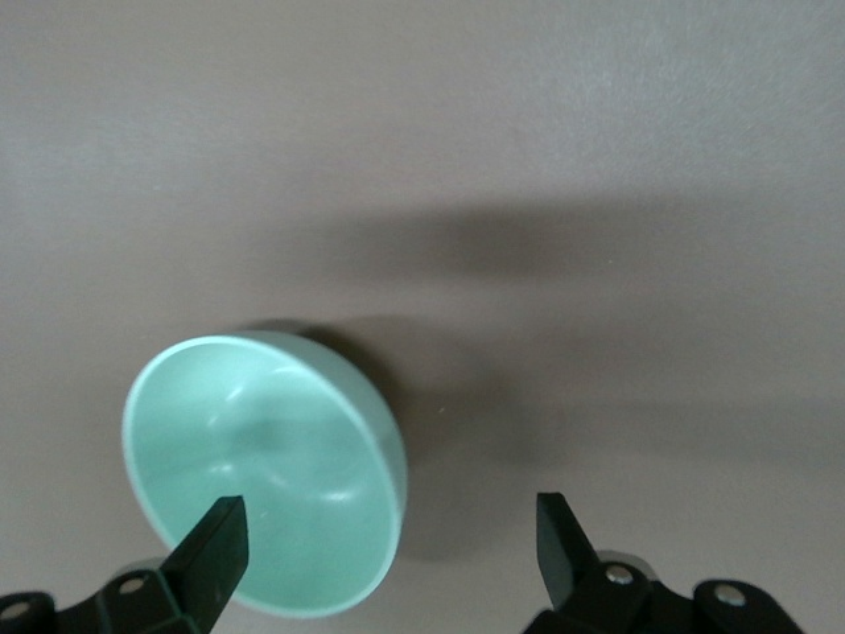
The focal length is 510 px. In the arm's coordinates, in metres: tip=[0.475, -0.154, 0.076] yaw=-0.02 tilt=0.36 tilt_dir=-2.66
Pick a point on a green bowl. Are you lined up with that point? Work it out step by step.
Green bowl: at (262, 416)
Where the gripper would land: (454, 401)
Offset right in the picture ≈ -0.101 m
Offset up in the picture ≈ -0.019 m
Picture right, in the arm's axes = (cos(yaw), sin(yaw)) = (cos(-0.02), sin(-0.02)) = (1.000, -0.020)
Picture up, in the arm's axes = (-sin(yaw), cos(yaw)) = (0.020, 1.000)
Move = offset right × picture right + offset up × picture up = -0.101 × (1.000, -0.020) + (-0.019) × (0.020, 1.000) = (-0.101, -0.017) m
Goal = tip + move = (0.475, -0.154) + (-0.101, -0.017) = (0.374, -0.171) m
Distance to move = √((-0.101)² + (-0.017)²) = 0.102 m
Lined up (within 0.02 m)? 0.102 ≥ 0.02, so no
